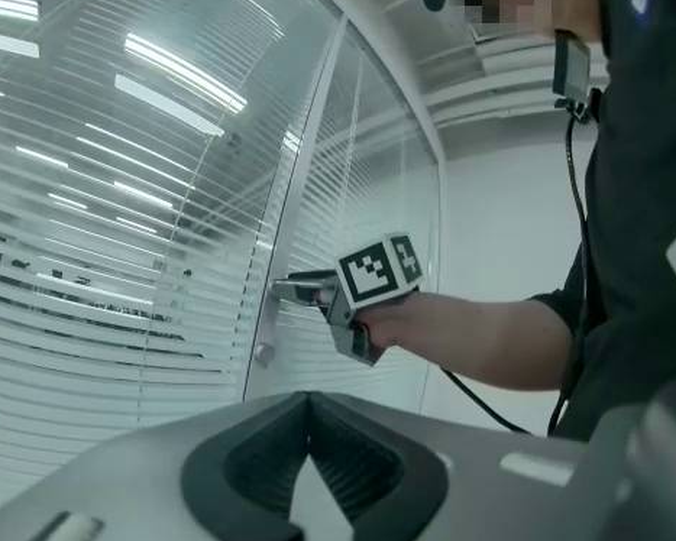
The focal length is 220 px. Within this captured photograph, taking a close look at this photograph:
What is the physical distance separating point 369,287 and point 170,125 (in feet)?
1.161

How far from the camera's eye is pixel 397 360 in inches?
27.00

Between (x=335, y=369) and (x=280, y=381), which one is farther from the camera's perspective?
(x=335, y=369)

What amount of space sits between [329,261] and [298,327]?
154mm

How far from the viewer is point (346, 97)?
555 millimetres

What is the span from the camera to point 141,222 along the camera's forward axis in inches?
8.31

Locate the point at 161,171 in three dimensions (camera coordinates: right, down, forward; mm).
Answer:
(-233, -140, 228)

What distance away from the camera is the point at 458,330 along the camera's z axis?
222mm

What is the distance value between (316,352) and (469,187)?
1440 millimetres

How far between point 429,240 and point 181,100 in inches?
41.50

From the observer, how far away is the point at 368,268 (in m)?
0.227

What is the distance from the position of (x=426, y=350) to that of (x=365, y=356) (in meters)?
0.080

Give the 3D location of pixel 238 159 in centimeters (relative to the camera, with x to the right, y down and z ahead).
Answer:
(-15.9, -18.5, 31.7)

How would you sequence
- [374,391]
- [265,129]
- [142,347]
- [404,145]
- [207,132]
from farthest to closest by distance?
[404,145], [374,391], [265,129], [207,132], [142,347]

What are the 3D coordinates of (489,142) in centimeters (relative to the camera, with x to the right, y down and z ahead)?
(109.7, -92.1, 131.6)

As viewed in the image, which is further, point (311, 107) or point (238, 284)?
point (311, 107)

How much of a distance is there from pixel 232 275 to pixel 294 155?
254mm

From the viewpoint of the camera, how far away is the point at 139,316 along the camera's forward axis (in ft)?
0.671

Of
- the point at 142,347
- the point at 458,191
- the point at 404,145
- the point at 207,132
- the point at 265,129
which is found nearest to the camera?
the point at 142,347

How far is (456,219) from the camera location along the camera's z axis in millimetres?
1255

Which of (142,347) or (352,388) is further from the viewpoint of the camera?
(352,388)

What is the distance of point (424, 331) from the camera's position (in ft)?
0.766

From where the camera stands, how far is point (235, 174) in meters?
0.314
